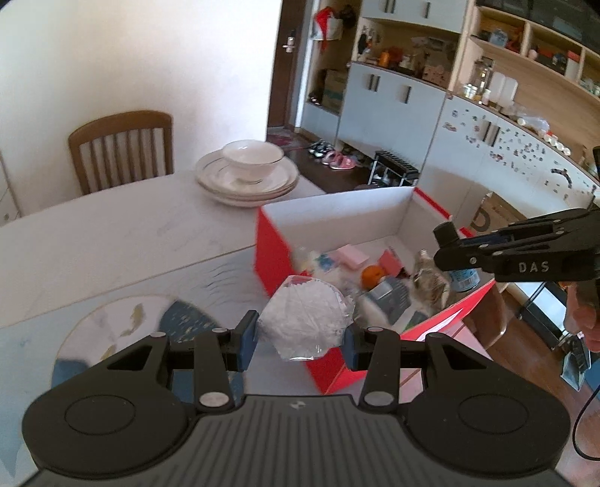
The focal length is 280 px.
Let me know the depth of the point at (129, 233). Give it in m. ~0.420 m
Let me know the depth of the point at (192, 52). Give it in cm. ~88.7 cm
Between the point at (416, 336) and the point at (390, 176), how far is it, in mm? ~2103 mm
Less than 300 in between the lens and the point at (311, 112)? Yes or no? Yes
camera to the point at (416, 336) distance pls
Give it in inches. ~9.8 in
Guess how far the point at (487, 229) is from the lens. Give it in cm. ~145.4 cm
